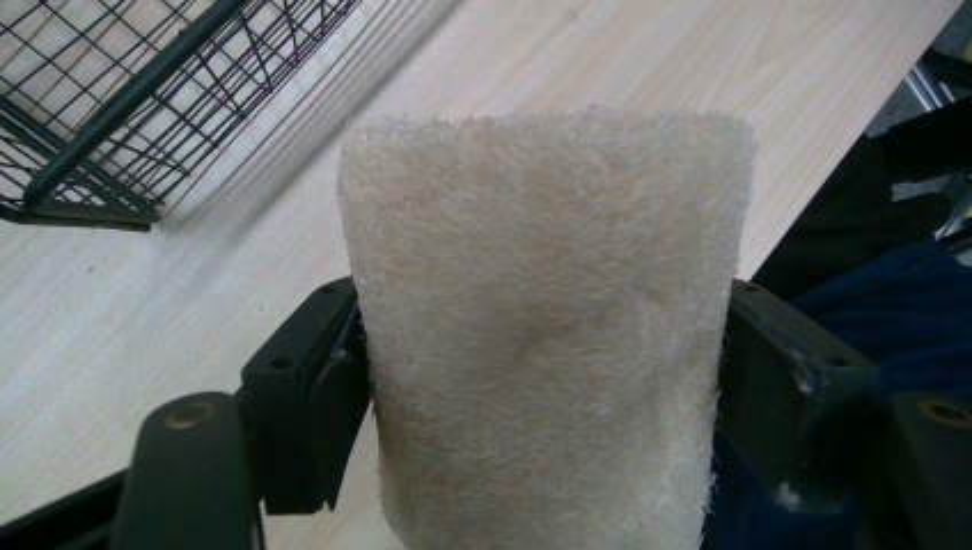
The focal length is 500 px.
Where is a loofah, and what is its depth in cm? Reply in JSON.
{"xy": [542, 228], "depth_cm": 6.3}
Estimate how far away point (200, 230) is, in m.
0.177
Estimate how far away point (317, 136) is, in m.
0.186
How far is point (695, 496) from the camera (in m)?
0.082
